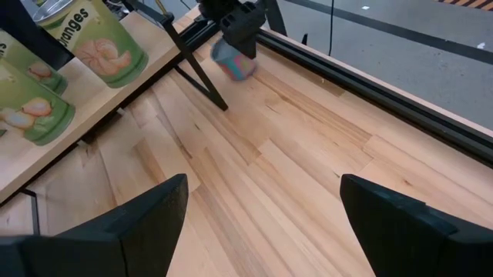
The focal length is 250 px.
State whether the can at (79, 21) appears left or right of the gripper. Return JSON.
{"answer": "left"}

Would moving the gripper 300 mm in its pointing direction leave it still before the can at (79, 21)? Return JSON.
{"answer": false}

